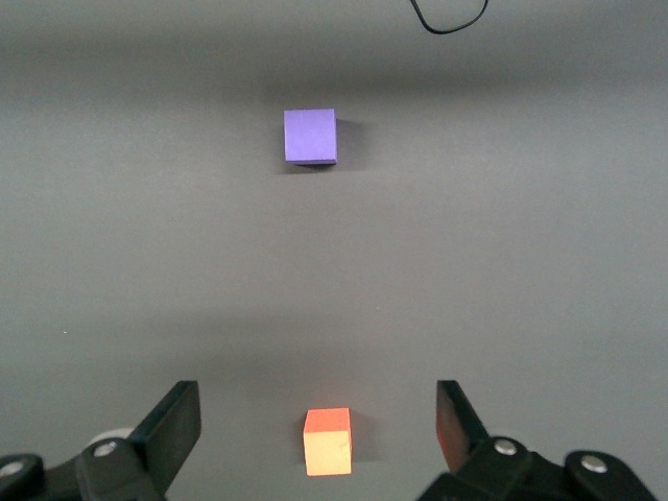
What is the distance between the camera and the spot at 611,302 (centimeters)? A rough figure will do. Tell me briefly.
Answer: Looking through the camera, the spot at 611,302 is about 56 cm away.
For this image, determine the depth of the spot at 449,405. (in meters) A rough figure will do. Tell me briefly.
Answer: Measured from the camera, the spot at 449,405 is 0.13 m away.
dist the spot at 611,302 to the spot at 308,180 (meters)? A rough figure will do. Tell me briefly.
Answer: Taking depth into account, the spot at 611,302 and the spot at 308,180 are 0.45 m apart.
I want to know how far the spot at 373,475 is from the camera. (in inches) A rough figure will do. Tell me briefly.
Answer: In camera coordinates, the spot at 373,475 has a depth of 24 in.
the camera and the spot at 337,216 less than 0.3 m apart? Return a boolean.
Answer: False
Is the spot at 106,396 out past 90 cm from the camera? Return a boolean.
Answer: False
